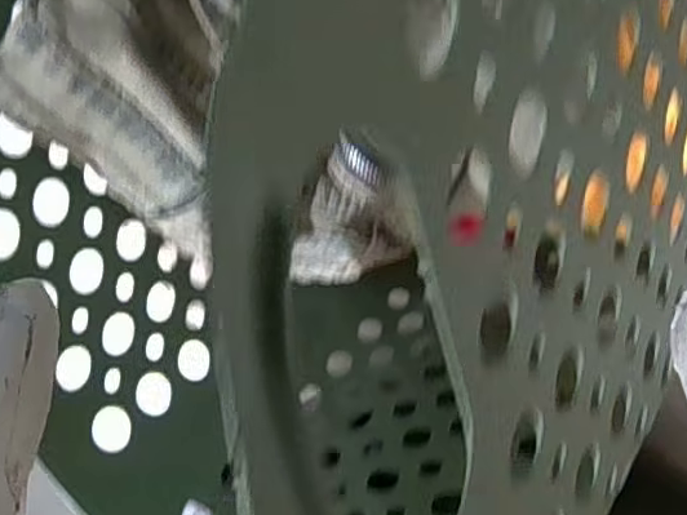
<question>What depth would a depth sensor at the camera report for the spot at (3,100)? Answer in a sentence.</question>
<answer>By my estimate, the spot at (3,100) is 34.8 cm from the camera.</answer>
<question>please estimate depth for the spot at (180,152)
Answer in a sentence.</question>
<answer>Relative to the camera, the spot at (180,152) sits at a depth of 36.8 cm.</answer>
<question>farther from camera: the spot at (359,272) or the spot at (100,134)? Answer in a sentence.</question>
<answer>As for the spot at (359,272) and the spot at (100,134), the farther away is the spot at (359,272).</answer>
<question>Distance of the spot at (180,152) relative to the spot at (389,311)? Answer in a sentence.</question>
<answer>A string stretched from the spot at (389,311) to the spot at (180,152) would measure 17.6 cm.</answer>
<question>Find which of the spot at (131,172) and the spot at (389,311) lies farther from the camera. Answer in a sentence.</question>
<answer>Of the spot at (131,172) and the spot at (389,311), the more remote from the camera is the spot at (389,311).</answer>
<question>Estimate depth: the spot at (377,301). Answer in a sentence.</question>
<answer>By my estimate, the spot at (377,301) is 50.1 cm from the camera.</answer>
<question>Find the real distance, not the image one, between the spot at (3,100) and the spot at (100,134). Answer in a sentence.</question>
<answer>The spot at (3,100) and the spot at (100,134) sit about 4.1 cm from each other.</answer>
